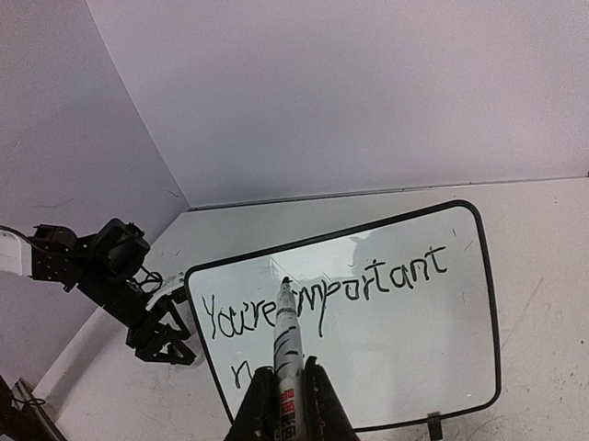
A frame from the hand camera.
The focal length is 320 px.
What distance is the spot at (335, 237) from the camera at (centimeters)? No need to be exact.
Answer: That's 27cm.
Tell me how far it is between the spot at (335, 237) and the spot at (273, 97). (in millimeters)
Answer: Just about 503mm.
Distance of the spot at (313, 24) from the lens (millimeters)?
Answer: I'd say 530mm.
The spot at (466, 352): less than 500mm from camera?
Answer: Yes
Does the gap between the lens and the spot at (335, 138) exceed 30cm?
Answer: Yes
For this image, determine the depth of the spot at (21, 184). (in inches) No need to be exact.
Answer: 22in.
